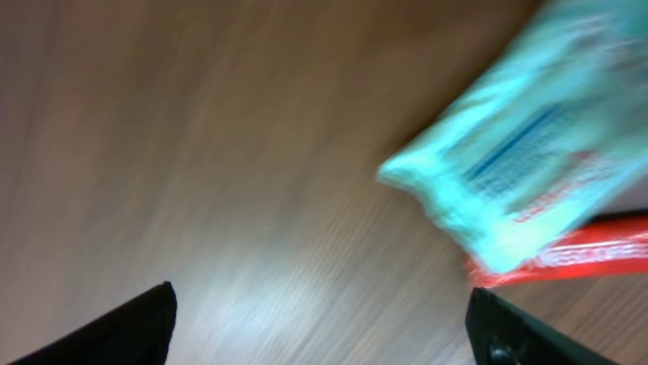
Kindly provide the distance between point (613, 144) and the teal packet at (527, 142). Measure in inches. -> approx. 1.4 inches
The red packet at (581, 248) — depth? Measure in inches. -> approx. 6.4 inches
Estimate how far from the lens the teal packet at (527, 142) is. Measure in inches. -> approx. 6.2 inches
